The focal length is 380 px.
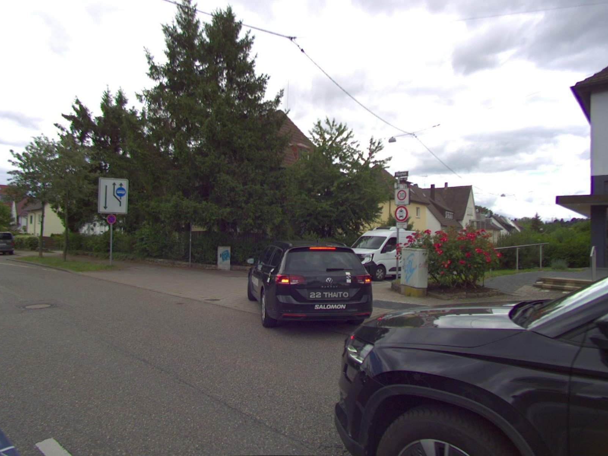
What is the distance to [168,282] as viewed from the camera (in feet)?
40.5

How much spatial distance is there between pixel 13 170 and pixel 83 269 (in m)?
11.6

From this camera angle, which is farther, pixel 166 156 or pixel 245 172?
pixel 166 156

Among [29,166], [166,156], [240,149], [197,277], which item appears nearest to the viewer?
[197,277]

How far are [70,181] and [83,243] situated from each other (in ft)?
25.1

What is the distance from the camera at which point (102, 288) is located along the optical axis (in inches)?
408

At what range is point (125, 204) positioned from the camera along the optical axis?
56.8 feet

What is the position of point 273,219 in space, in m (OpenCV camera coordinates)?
(-1.48, -0.42, 18.17)

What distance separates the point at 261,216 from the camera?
58.0 feet

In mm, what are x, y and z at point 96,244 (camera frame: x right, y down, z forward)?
(-14348, 1123, 25281)

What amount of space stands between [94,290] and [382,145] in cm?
2062

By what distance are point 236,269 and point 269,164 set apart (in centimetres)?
529

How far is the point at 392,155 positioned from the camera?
25473mm

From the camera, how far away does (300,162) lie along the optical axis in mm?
25976

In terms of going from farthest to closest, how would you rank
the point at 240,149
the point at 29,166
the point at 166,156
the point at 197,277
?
the point at 29,166
the point at 166,156
the point at 240,149
the point at 197,277

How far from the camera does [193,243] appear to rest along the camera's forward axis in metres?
18.5

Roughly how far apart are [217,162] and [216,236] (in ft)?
12.4

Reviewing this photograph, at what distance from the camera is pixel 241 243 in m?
18.8

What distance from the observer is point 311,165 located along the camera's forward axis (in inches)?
1016

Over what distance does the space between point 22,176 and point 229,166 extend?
568 inches

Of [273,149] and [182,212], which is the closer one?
[182,212]

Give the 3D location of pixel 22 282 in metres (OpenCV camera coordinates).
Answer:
(-8.57, 1.62, 10.97)
